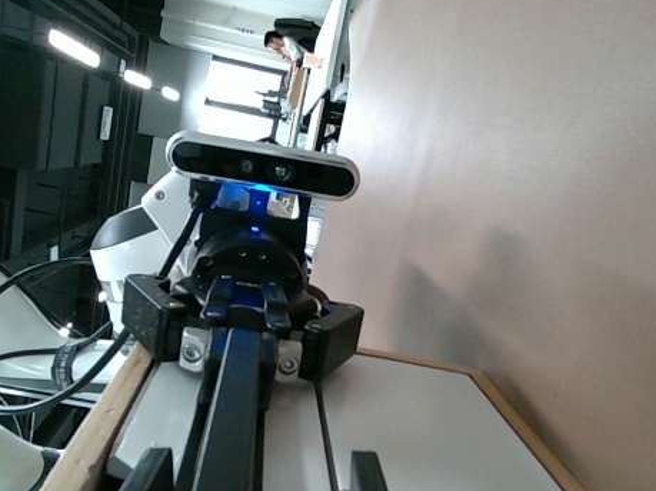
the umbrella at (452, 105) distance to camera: Not in frame.
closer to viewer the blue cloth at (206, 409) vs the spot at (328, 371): Blue cloth not found.
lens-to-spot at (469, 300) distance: 15.8 inches.
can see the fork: No.
